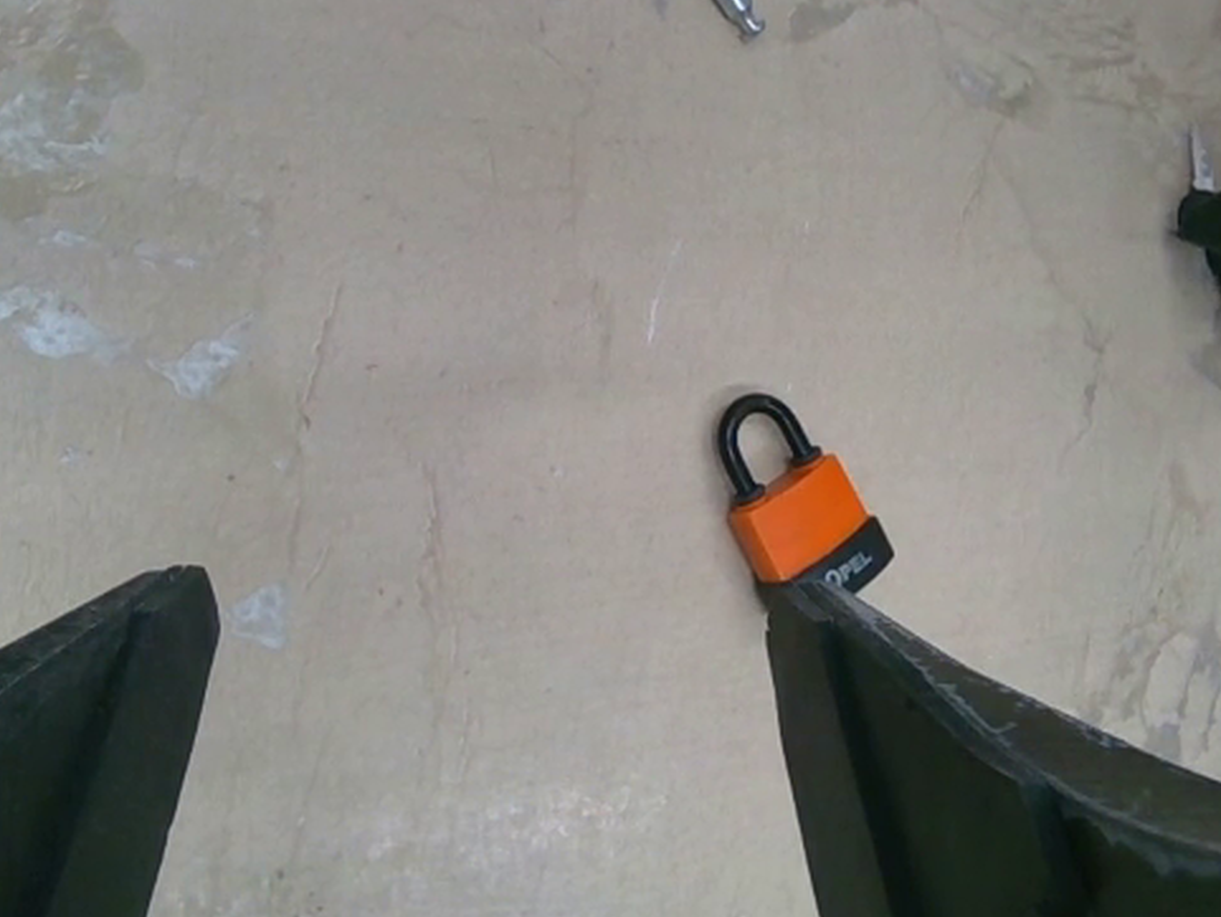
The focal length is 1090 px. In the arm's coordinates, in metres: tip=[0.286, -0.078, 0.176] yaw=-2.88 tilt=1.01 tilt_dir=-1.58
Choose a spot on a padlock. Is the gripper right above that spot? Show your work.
Padlock: pixel (809, 535)
Going straight down, the gripper lands at: (270, 566)
Gap right in the picture: about 0.167 m
Gap up in the picture: about 0.009 m
Picture right, in the arm's axes = (cos(yaw), sin(yaw)) = (cos(-2.88), sin(-2.88)) = (-0.966, -0.259)
Picture up, in the arm's axes = (-sin(yaw), cos(yaw)) = (0.259, -0.966)
Move = gap right * picture right + gap up * picture up = 0.167 * (-0.966, -0.259) + 0.009 * (0.259, -0.966) = (-0.159, -0.052) m
New position = tip + move = (0.286, -0.078) + (-0.159, -0.052) = (0.127, -0.130) m
Distance to move = sqrt((-0.159)^2 + (-0.052)^2) = 0.167 m
Lined up (within 0.02 m)? 0.167 >= 0.02, so no
